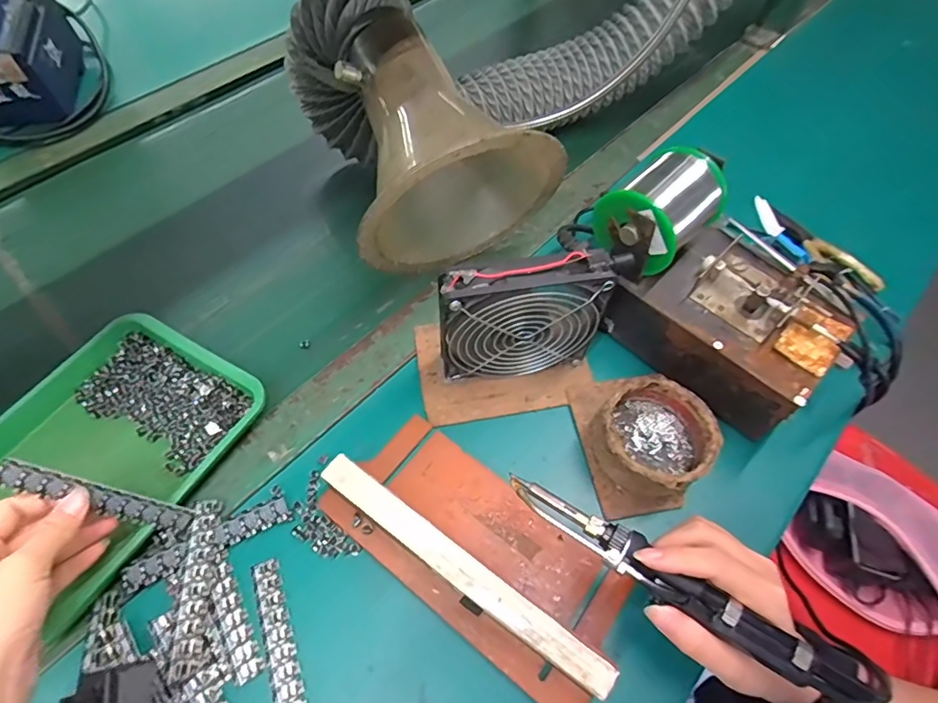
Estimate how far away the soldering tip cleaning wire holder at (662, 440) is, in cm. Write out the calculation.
Opposite edges: (608, 400), (711, 468)
Actual span ≈ 9.3 cm
Span in the image = √((711 − 608)² + (468 − 400)²) = 123 px
Focal length ≈ 510 px
Depth = focal length × actual span / span in the image = 510 × 9.3 / 123 = 38.6 cm
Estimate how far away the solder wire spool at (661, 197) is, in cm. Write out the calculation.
Opposite edges: (700, 151), (606, 250)
Actual span ≈ 10.4 cm
Span in the image = √((700 − 606)² + (250 − 151)²) = 137 px
Depth = focal length × actual span / span in the image = 510 × 10.4 / 137 = 38.7 cm
